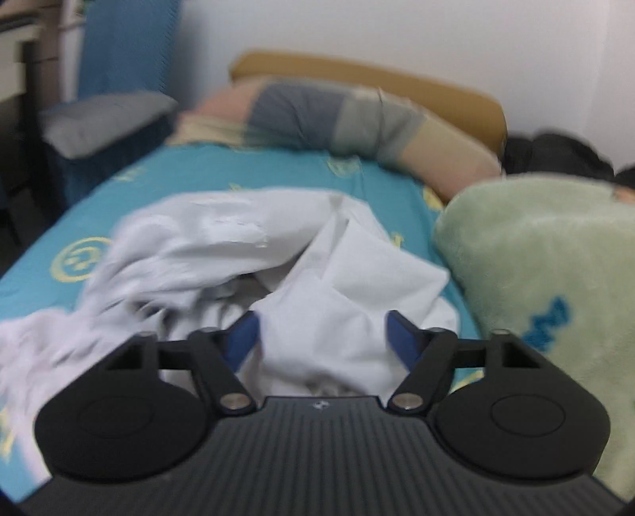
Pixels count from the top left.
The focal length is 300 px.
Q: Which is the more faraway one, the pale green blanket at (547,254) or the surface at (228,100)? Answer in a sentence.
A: Comparing the pale green blanket at (547,254) with the surface at (228,100), the object at greater depth is the surface at (228,100).
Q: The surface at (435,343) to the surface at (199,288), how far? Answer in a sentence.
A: distance from the surface at (435,343) to the surface at (199,288) is roughly 14.7cm
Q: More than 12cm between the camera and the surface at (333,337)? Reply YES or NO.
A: YES
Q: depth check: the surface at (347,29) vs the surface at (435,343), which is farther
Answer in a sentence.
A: From the camera's viewpoint, the farther of the surface at (347,29) and the surface at (435,343) is the surface at (347,29).
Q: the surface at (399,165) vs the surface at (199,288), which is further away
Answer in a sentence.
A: Comparing how far the surface at (399,165) and the surface at (199,288) are from the camera, the farther is the surface at (399,165).
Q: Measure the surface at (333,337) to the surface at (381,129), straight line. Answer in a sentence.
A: The vector from the surface at (333,337) to the surface at (381,129) has a length of 47.1cm.
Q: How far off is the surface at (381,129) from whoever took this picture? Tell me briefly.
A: The surface at (381,129) sits 52.1cm from the camera.
